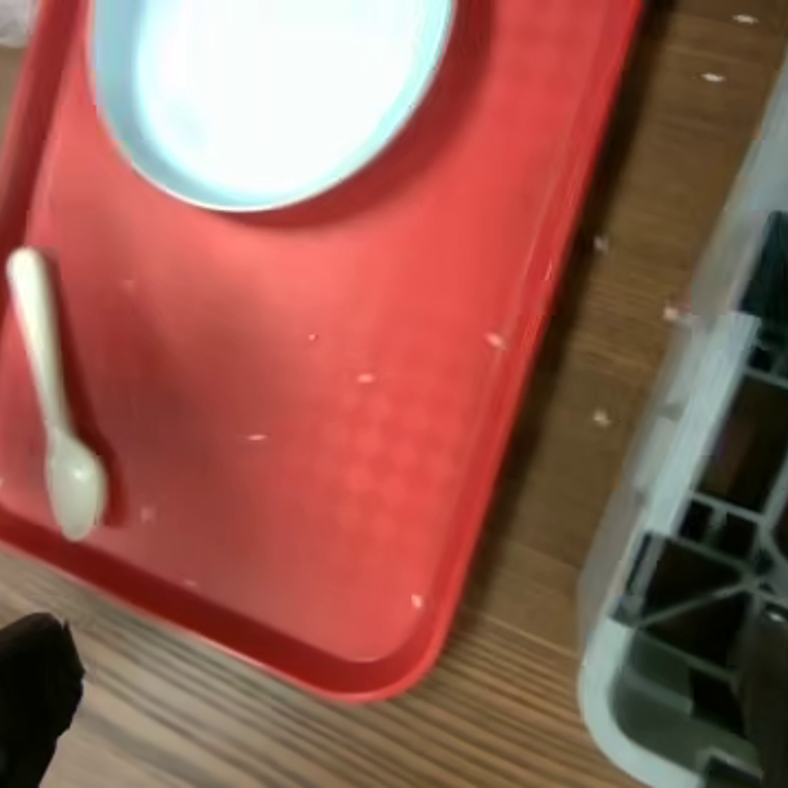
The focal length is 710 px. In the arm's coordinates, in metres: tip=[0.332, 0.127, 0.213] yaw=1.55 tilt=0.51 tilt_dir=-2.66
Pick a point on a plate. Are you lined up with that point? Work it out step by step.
Plate: at (259, 90)
Spot straight below the gripper: (538, 482)
Error right in the picture ≈ -0.133 m
Error up in the picture ≈ 0.184 m
Picture right, in the arm's axes = (cos(yaw), sin(yaw)) = (cos(1.55), sin(1.55)) = (0.021, 1.000)
Picture up, in the arm's axes = (-sin(yaw), cos(yaw)) = (-1.000, 0.021)
Move = error right × picture right + error up × picture up = -0.133 × (0.021, 1.000) + 0.184 × (-1.000, 0.021) = (-0.187, -0.129) m
New position = tip + move = (0.332, 0.127) + (-0.187, -0.129) = (0.145, -0.002) m
Length of the move = √((-0.187)² + (-0.129)²) = 0.227 m
Lined up (within 0.02 m)? 0.227 ≥ 0.02, so no
